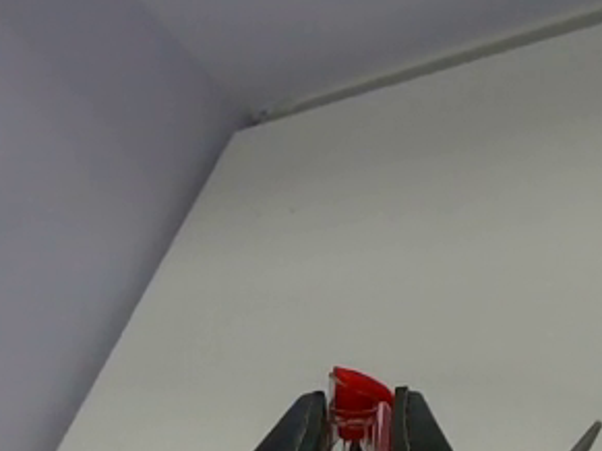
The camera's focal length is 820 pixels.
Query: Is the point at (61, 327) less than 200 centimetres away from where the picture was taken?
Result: Yep
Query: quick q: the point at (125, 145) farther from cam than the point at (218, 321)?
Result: Yep
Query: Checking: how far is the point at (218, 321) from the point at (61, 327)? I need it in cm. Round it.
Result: 19 centimetres
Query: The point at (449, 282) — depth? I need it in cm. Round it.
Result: 53 centimetres
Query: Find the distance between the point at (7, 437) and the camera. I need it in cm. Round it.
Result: 76 centimetres
